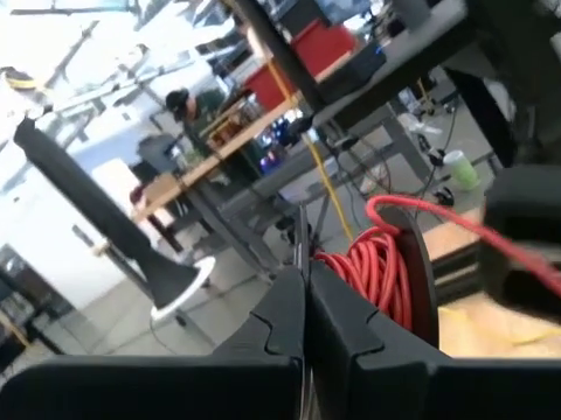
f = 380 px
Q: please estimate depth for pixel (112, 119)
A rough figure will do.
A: 4.6 m
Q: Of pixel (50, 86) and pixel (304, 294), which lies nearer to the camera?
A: pixel (304, 294)
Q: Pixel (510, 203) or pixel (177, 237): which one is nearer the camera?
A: pixel (510, 203)
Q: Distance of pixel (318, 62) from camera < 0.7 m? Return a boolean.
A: false
